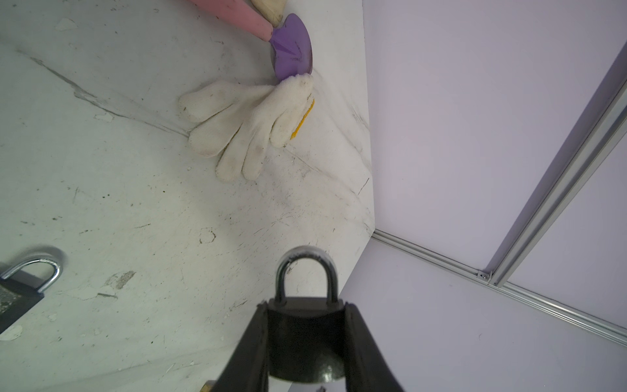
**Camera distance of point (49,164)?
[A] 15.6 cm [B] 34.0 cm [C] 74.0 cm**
A

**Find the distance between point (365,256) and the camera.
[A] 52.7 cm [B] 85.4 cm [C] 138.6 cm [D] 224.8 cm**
B

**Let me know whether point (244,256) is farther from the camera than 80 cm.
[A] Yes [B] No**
B

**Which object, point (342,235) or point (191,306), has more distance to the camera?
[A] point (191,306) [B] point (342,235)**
B

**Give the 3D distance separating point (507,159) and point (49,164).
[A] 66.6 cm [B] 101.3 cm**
A

